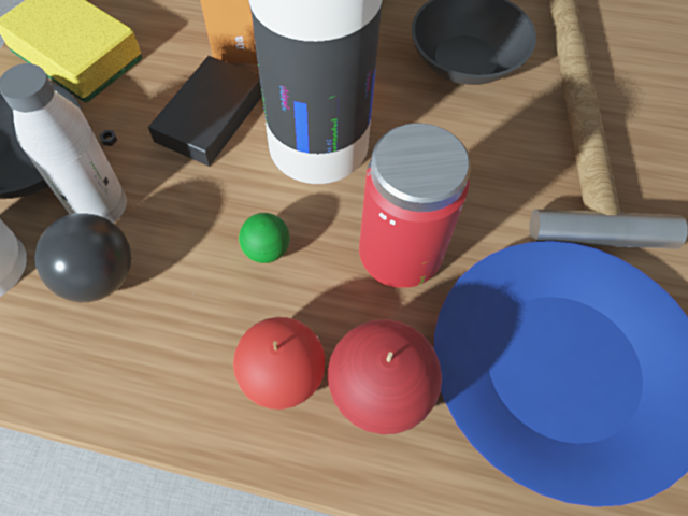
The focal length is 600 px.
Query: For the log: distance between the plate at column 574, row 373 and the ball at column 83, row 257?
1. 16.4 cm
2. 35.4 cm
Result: 2.
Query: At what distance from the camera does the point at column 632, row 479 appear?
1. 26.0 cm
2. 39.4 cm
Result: 2.
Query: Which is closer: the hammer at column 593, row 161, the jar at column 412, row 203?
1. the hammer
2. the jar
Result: 2.
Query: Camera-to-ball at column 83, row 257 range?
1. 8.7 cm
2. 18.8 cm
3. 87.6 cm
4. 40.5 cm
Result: 4.
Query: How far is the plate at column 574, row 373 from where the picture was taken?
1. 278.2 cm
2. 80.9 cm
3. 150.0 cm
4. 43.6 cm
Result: 4.
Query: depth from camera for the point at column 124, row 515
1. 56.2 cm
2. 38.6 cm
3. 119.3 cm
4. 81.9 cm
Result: 3.
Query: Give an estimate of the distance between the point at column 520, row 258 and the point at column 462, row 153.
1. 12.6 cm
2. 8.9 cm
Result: 1.
